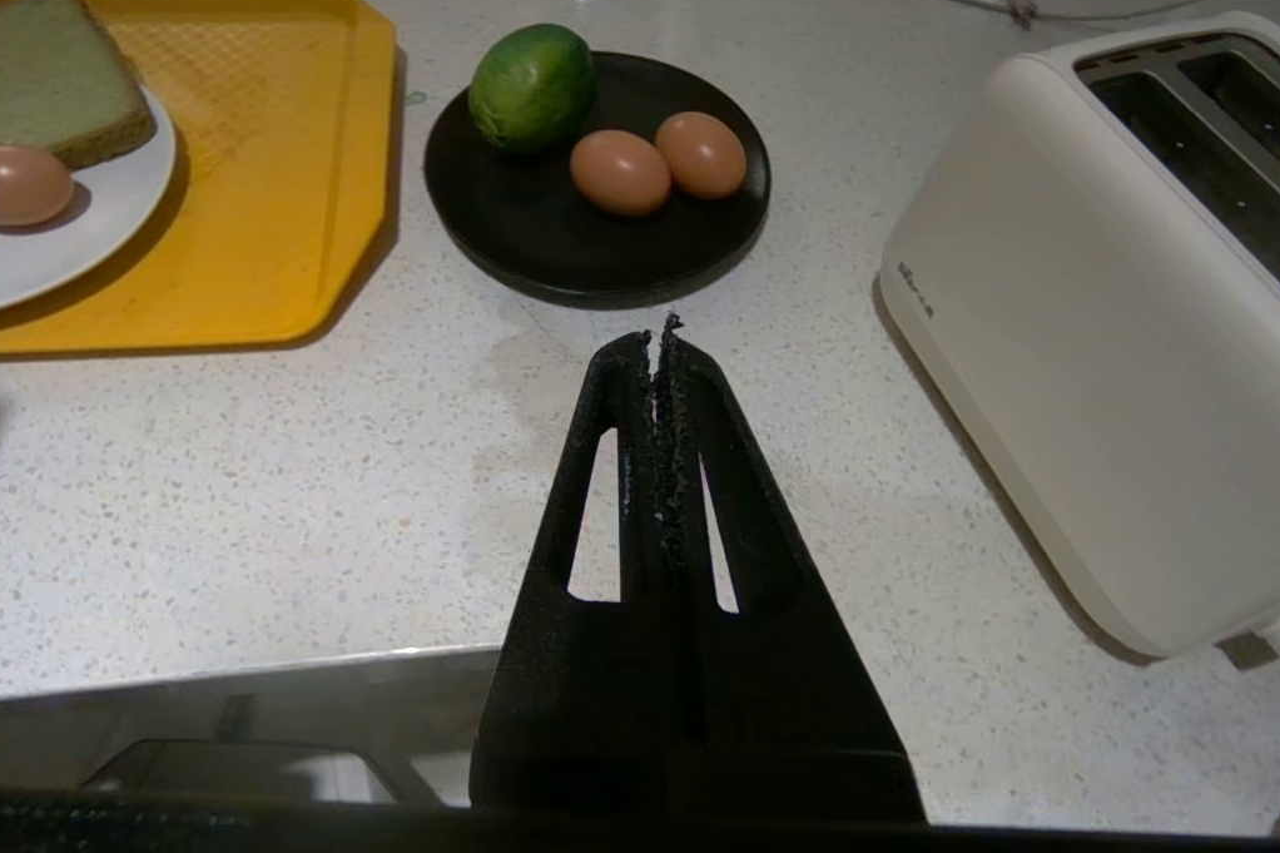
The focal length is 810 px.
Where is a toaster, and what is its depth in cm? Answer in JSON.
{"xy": [1124, 278], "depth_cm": 29.1}
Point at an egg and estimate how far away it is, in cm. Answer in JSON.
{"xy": [616, 162], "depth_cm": 44.1}
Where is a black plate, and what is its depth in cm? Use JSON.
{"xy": [578, 256], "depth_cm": 45.1}
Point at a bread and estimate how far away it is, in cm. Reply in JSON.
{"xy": [33, 78], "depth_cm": 46.6}
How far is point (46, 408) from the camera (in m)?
0.395
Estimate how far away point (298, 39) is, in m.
0.544
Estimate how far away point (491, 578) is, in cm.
36.5
